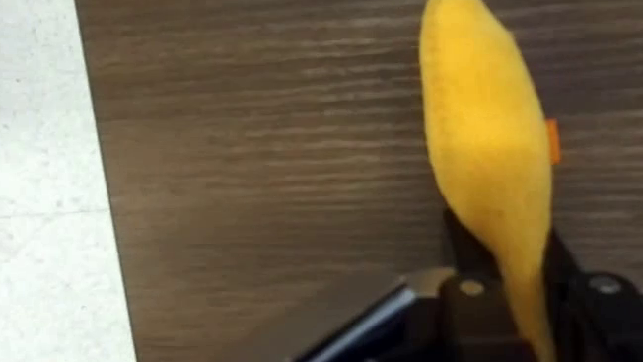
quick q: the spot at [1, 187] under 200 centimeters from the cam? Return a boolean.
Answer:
true
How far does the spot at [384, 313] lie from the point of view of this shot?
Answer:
11.7 centimeters
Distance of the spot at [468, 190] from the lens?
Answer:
15.3 centimeters
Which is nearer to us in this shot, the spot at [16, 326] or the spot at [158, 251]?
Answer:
the spot at [158, 251]
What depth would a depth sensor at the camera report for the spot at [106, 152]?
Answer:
20.4 centimeters
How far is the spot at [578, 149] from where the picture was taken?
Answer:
17.9 centimeters
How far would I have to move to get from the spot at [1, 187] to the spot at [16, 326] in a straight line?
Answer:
20.3 centimeters
